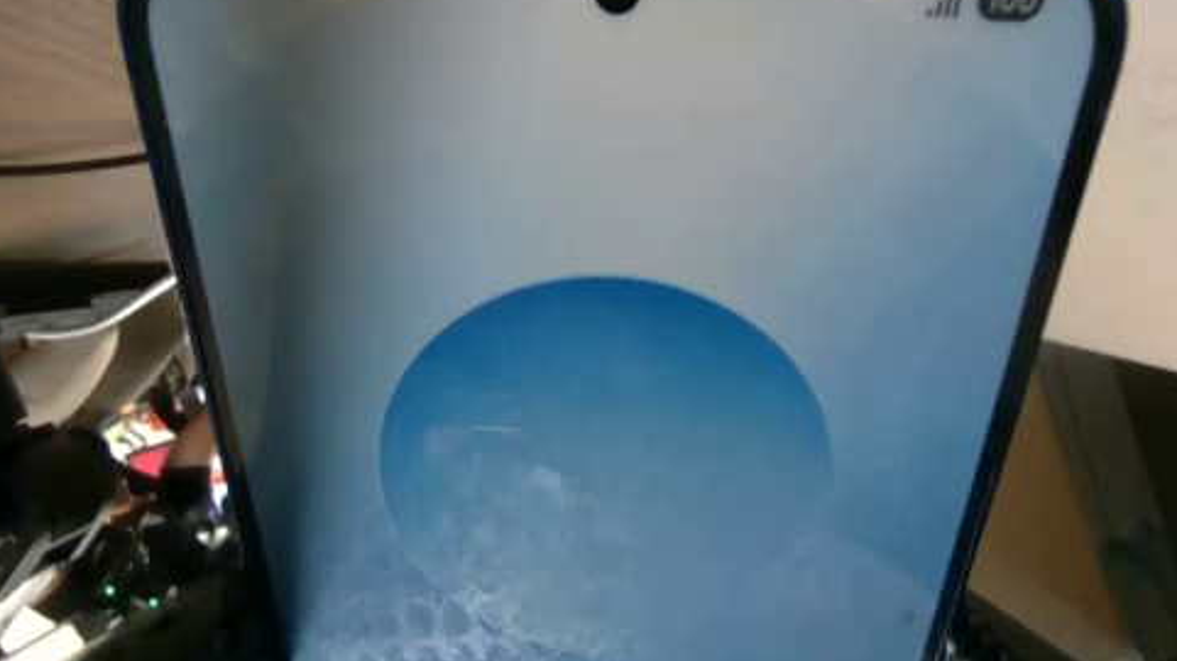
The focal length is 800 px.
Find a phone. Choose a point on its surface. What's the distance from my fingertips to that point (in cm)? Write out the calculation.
Where the fingertips would meet: at (597, 627), depth ≈ 9.5 cm
Phone: at (617, 175), depth ≈ 6.3 cm
Forward = object depth − fingertip depth = 6.3 − 9.5 = -3.2 cm
Right of the fingertips ≈ 0.2 cm
Down from the fingertips ≈ -4.7 cm
Total distance = √(forward² + right² + down²) = √((-3.2)² + 0.2² + (-4.7)²) = 5.7 cm
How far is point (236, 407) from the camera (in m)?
0.073
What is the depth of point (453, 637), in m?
0.084
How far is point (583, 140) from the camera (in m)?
0.062
